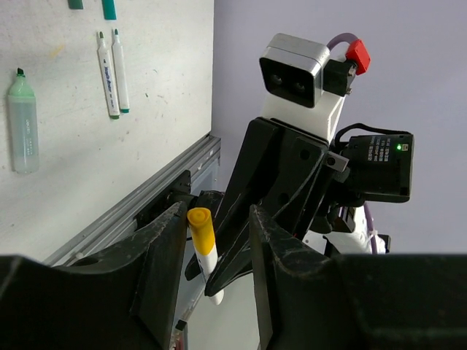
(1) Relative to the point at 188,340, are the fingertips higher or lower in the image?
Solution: higher
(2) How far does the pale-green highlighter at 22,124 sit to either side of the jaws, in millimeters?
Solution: left: 197 mm
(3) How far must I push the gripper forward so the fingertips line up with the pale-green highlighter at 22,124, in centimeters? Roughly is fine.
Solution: 13 cm
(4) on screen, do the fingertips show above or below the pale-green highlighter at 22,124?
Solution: below
